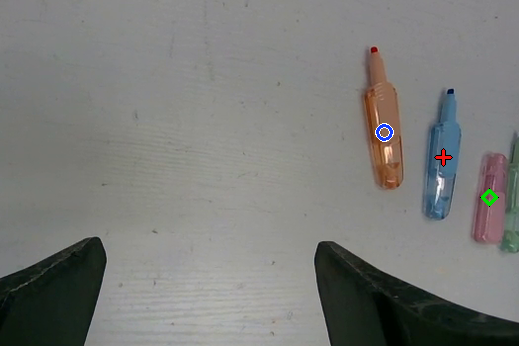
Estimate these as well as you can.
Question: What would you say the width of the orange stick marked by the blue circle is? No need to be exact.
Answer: Close to 0.03m.

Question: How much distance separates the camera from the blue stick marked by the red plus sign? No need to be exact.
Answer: 0.34m.

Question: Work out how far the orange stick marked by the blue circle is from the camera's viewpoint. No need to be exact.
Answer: It's roughly 0.32m from the lens.

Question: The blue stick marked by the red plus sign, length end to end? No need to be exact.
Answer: around 0.12m

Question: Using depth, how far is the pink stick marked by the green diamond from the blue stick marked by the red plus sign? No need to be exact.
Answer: Close to 0.07m.

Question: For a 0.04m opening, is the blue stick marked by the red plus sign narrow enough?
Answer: Yes.

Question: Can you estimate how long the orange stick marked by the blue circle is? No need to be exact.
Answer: It comes to about 0.12m.

